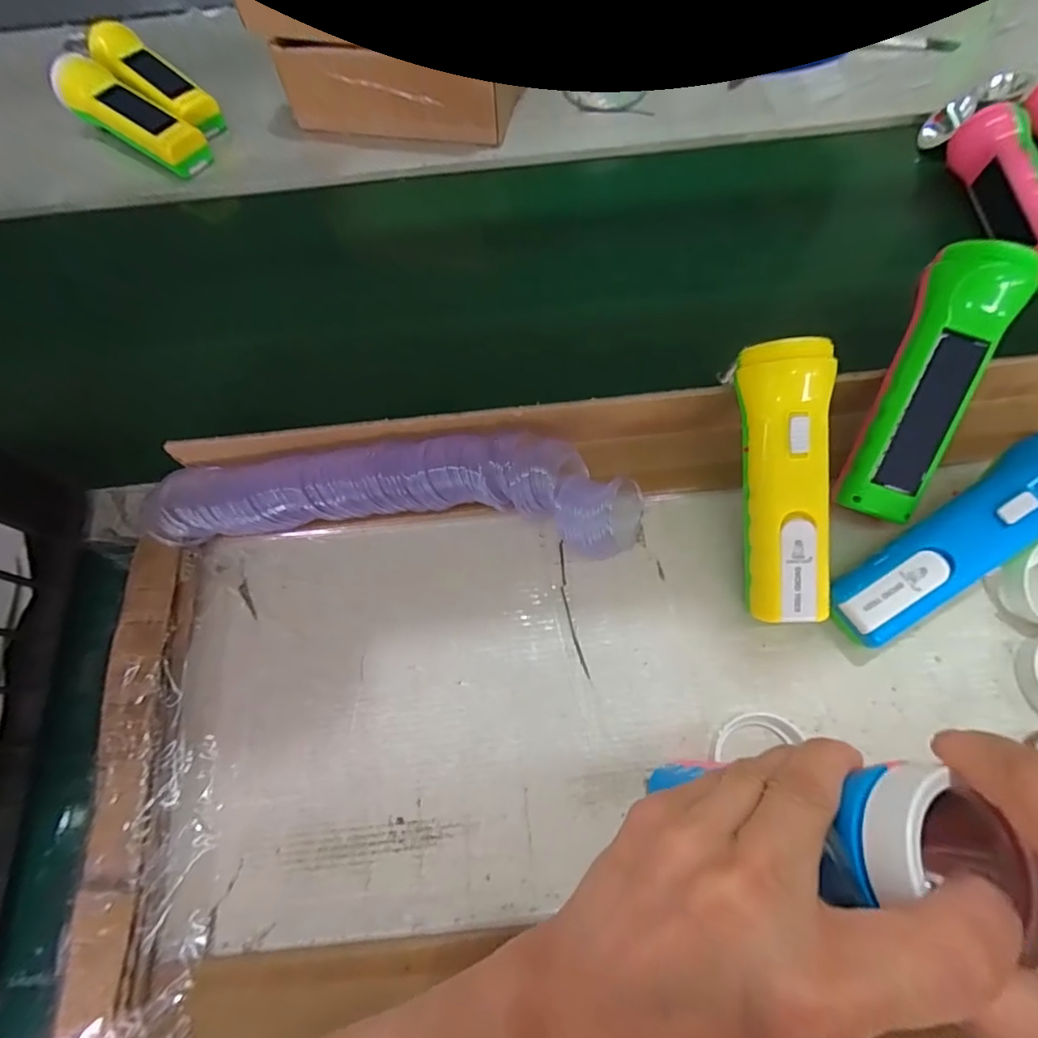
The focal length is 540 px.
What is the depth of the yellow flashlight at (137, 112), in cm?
52.3
